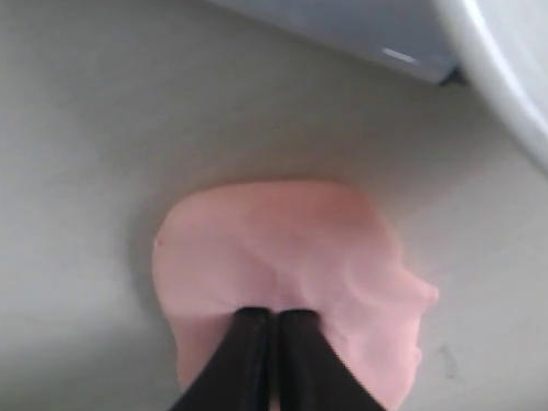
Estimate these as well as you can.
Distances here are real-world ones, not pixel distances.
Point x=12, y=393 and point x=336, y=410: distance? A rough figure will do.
Just about 0.09 metres.
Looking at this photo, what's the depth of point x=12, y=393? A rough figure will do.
I'd say 0.13 metres.
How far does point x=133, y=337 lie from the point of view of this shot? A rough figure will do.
Roughly 0.13 metres.
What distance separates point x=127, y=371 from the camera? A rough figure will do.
About 0.13 metres.
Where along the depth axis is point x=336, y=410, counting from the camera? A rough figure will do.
0.08 metres from the camera.
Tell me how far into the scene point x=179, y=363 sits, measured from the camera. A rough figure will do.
0.12 metres or so.
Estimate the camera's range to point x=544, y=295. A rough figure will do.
I'd estimate 0.12 metres.
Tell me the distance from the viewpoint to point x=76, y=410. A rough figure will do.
That's 0.13 metres.
